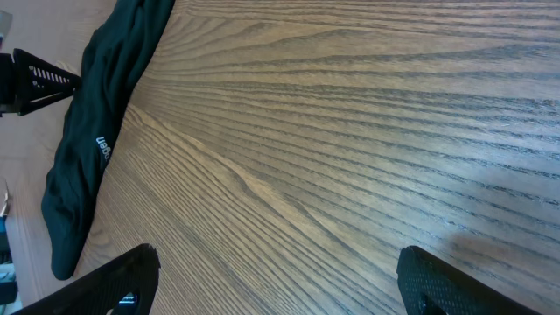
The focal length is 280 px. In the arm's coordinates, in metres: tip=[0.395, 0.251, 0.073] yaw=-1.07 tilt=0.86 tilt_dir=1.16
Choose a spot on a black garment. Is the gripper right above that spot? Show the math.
Black garment: pixel (123, 43)
Going straight down, the gripper lands at: (362, 243)
Offset right in the image ≈ -0.302 m
Offset up in the image ≈ 0.238 m
Image right, in the arm's axes = (cos(yaw), sin(yaw)) = (cos(-1.07), sin(-1.07)) = (0.480, -0.877)
Image up, in the arm's axes = (-sin(yaw), cos(yaw)) = (0.877, 0.480)
Move = offset right * image right + offset up * image up = -0.302 * (0.480, -0.877) + 0.238 * (0.877, 0.480) = (0.064, 0.379) m
Target = tip + move = (0.395, 0.251) + (0.064, 0.379) = (0.459, 0.630) m
Length of the move = sqrt(0.064^2 + 0.379^2) = 0.384 m
Lined up (within 0.02 m)? 0.384 >= 0.02, so no
